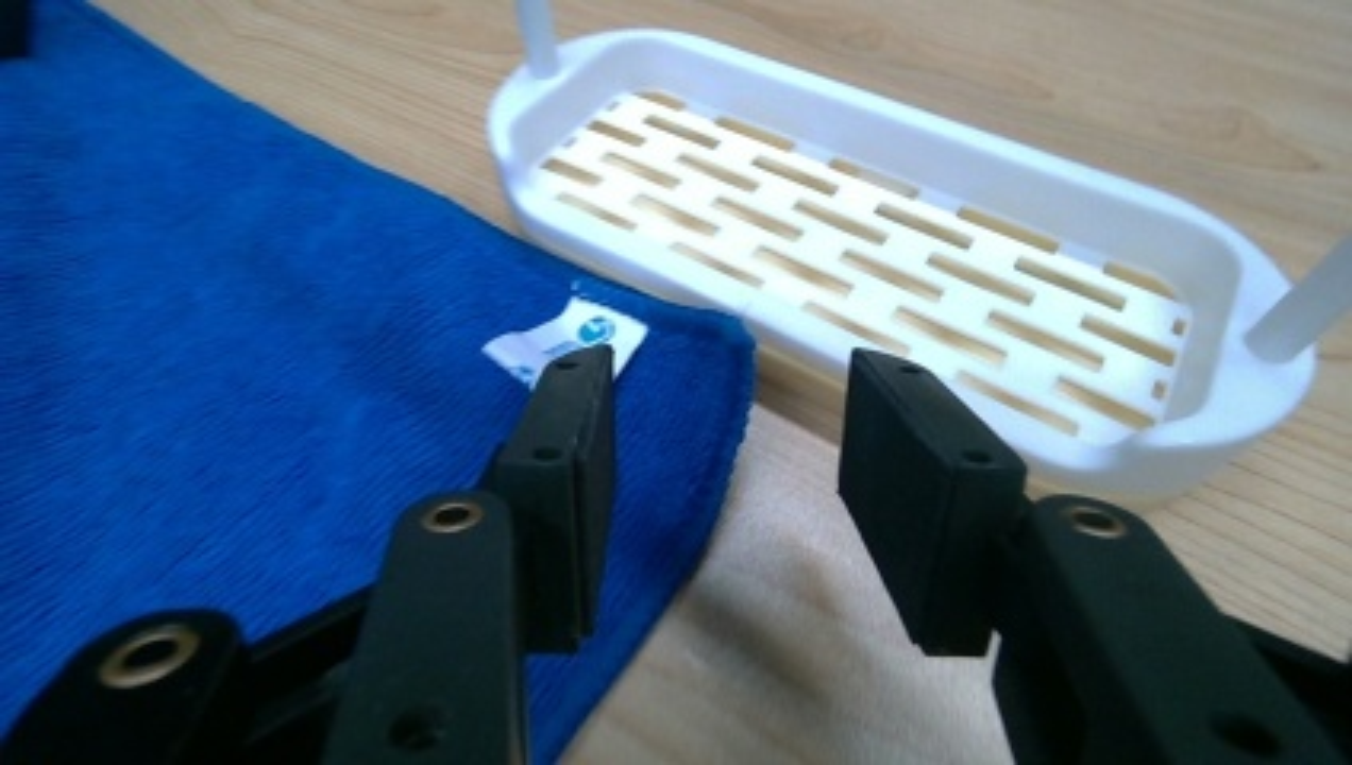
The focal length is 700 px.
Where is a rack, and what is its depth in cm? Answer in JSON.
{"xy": [891, 205], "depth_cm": 15.4}
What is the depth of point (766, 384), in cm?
14.1
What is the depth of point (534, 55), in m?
0.16
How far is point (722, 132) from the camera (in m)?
0.17
